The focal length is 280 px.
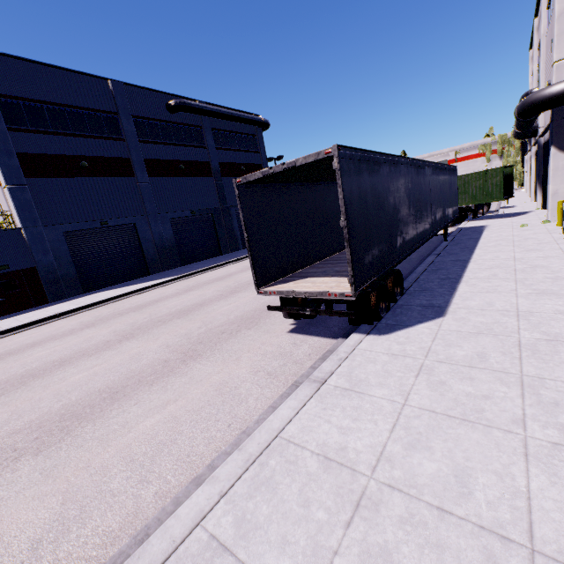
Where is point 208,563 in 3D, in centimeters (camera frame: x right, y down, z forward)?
(-63, 242, 242)

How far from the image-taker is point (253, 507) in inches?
111

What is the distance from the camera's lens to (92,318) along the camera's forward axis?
43.3 feet

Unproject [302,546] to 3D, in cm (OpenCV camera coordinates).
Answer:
(18, 227, 242)

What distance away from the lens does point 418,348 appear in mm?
5156

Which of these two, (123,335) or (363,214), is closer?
(363,214)

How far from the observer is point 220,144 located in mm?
29688

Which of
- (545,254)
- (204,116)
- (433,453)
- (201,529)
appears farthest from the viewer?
(204,116)

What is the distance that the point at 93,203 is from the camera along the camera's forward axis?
20.5 meters

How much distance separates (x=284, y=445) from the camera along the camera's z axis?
3.52m

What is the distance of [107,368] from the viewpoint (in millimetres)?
7387

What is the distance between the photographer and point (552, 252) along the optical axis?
9.48 m

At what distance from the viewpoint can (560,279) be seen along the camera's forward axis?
7.10 meters

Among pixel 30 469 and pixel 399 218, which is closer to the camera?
pixel 30 469

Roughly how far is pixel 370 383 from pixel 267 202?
518 centimetres

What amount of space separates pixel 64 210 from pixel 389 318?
22.1 meters

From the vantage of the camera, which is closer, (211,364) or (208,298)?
(211,364)

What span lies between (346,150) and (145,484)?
616 cm

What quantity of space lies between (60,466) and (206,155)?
94.4 feet

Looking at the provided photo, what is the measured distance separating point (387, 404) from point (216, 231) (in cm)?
2755

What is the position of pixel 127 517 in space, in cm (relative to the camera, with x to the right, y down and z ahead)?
(-178, 272, 325)

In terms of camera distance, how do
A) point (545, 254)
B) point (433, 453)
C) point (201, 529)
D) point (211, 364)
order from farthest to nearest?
point (545, 254), point (211, 364), point (433, 453), point (201, 529)

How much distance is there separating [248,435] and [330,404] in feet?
4.16
